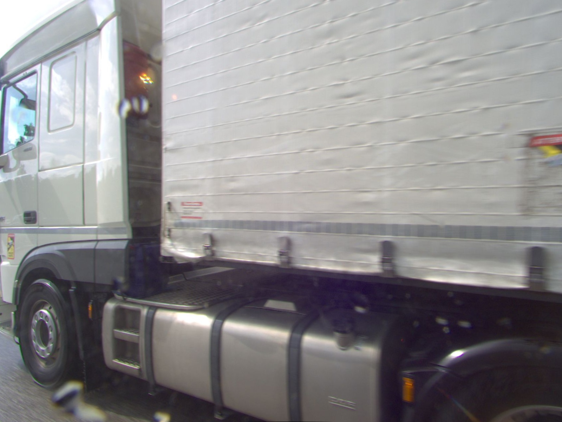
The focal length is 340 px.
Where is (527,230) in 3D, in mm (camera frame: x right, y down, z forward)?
(982, 77, 1356)

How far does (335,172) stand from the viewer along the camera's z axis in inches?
62.8

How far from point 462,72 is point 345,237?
755 millimetres

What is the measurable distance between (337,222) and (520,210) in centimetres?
72

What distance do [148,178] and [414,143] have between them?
6.17 ft

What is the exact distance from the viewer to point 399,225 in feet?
5.06

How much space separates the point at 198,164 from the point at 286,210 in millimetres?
758

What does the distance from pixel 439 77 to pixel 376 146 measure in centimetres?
34

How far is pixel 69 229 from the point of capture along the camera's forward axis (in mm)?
3075

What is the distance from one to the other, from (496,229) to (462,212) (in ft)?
0.57

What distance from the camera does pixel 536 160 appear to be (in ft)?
3.77

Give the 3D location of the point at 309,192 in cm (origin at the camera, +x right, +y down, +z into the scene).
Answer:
(13, -8, 163)

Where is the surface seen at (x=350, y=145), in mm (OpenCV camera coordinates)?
(310, -282, 1550)

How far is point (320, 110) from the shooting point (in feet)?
5.29

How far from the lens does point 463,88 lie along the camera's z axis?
4.23 ft

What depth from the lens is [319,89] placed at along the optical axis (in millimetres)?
1617

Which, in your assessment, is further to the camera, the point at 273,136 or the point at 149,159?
the point at 149,159

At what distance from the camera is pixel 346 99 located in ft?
5.47

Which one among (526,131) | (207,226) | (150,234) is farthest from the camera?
(150,234)

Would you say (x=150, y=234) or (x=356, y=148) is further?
(x=150, y=234)

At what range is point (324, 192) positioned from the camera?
5.29 feet

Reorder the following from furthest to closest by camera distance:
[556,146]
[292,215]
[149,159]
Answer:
[149,159] → [292,215] → [556,146]
